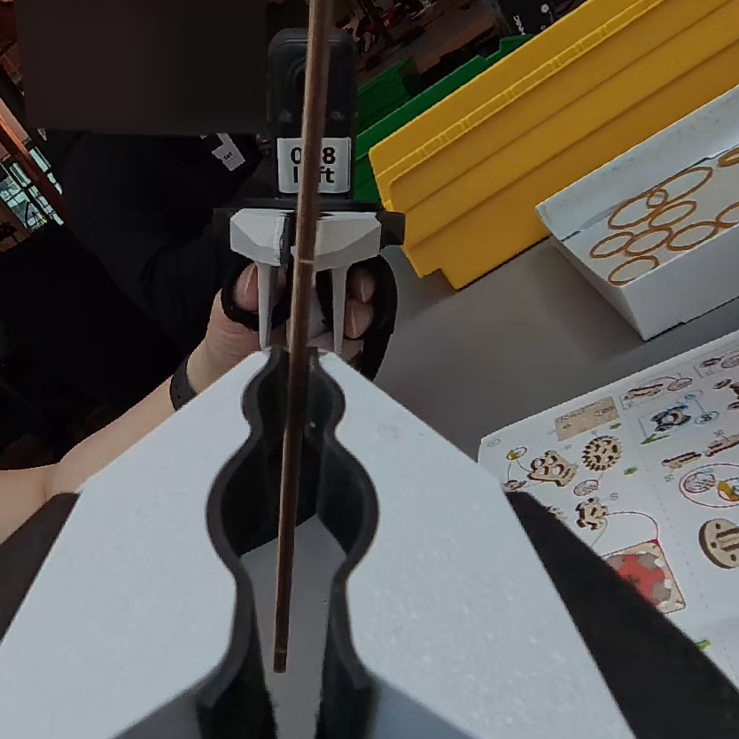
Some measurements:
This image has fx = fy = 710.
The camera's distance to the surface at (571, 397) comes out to 37.1 cm.
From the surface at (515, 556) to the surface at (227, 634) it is 3.5 cm.
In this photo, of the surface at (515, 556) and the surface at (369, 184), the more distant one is the surface at (369, 184).
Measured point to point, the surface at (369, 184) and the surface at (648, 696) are 77.2 cm apart.
